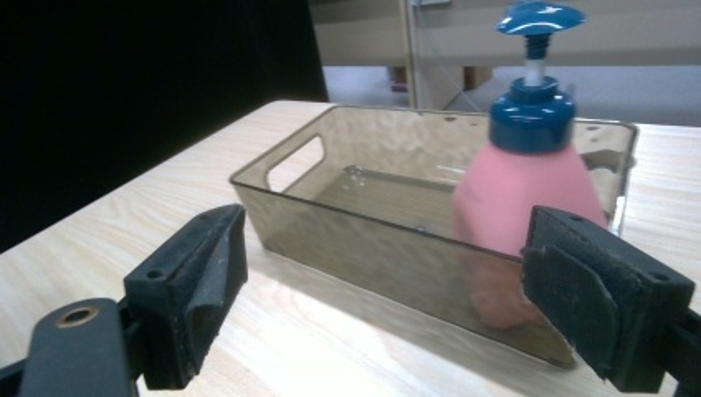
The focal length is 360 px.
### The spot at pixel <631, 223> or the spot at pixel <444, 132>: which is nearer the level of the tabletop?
spot at pixel <631, 223>

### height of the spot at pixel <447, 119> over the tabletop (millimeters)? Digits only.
67

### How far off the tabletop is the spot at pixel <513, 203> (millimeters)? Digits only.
97

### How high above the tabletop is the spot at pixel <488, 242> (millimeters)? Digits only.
76

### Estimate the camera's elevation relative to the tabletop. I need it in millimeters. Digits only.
211

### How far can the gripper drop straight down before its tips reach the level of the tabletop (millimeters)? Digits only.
140

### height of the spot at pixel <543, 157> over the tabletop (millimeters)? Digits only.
116

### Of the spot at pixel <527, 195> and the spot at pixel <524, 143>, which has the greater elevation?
spot at pixel <524, 143>

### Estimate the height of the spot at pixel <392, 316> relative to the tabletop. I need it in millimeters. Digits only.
0

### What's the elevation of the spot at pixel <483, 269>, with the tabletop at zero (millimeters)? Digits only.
65

